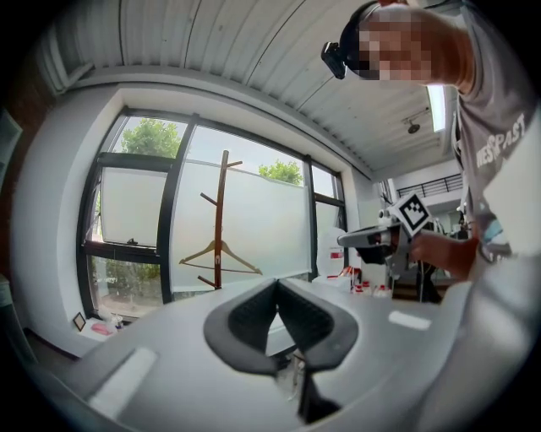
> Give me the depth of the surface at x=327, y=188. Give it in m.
2.270
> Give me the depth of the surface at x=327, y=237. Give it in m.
1.157
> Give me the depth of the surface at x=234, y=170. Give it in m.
1.377
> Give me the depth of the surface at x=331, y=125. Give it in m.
1.633
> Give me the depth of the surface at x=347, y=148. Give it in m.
2.100
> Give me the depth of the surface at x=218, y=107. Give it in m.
1.082
